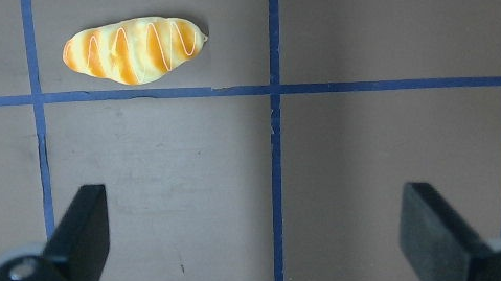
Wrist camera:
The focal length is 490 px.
Input: 3 inches: is the toy bread loaf located at column 136, row 49 wider than that?
Output: No.
Input: How far from the camera would you say the toy bread loaf located at column 136, row 49 is (inches)? Round it.
Output: 18
Input: I need the length of the toy bread loaf located at column 136, row 49. Give it in inches. Round it.
Output: 5
